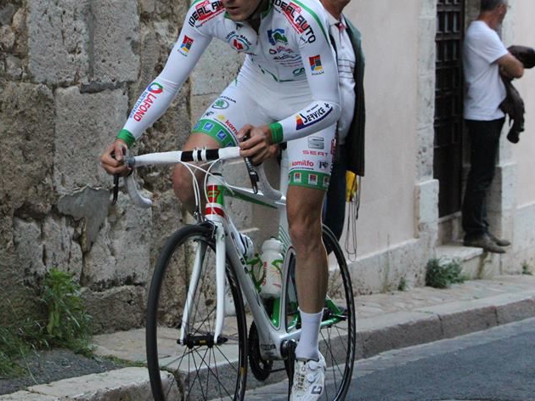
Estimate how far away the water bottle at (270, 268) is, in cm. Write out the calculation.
Opposite edges: (273, 237), (269, 298)
True size: about 23.7 cm
Apparent size = sqrt((273 - 269)^2 + (298 - 237)^2) = 61 px
Focal length: about 1310 px
Depth = focal length * true size / apparent size = 1310 * 23.7 / 61 = 509.0 cm
